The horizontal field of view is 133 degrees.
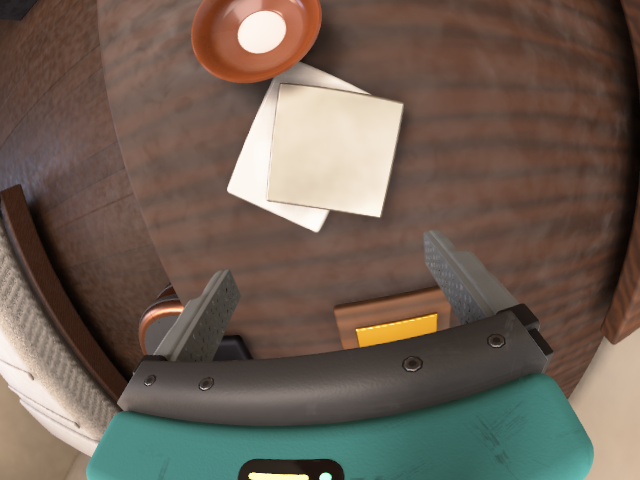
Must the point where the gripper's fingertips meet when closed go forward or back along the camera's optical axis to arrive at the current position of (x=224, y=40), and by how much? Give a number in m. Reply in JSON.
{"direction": "forward", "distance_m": 0.038}

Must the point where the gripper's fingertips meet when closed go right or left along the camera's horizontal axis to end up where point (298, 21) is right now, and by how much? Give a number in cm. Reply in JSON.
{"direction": "left", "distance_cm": 2.2}

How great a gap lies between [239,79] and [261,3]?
85 millimetres

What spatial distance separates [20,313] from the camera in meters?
0.825

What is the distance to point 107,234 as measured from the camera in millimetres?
1141

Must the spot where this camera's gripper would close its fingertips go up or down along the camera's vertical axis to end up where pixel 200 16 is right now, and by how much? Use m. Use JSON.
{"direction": "up", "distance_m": 0.205}

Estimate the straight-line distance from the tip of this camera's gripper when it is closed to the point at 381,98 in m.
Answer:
0.154

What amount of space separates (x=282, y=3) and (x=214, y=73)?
3.52 inches

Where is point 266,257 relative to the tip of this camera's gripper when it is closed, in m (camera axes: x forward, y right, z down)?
(0.137, -0.061, 0.004)

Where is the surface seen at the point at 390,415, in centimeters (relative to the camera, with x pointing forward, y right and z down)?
(4.5, 1.4, 3.4)

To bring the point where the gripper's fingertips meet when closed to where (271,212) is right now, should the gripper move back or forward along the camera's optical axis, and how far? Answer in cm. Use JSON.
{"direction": "forward", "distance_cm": 11.6}

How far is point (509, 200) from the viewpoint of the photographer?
0.251 metres

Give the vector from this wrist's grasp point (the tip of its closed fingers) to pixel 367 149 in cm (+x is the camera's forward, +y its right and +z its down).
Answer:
(7.5, 3.7, -9.3)

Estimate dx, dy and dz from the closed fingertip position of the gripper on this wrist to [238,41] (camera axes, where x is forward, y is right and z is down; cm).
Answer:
(4.2, -7.7, -19.3)

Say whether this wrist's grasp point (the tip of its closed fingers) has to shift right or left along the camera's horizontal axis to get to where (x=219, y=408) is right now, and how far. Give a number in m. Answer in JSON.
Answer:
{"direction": "left", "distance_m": 0.027}

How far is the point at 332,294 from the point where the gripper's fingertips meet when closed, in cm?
16.0

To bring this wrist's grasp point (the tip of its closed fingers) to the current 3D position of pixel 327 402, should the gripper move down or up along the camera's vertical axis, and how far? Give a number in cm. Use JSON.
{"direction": "down", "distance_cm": 1.8}

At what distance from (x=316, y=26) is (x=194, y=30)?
0.339 feet

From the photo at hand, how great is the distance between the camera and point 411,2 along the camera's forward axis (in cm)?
17.8

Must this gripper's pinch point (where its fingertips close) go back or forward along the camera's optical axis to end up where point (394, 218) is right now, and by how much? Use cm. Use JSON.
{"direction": "forward", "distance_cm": 11.4}
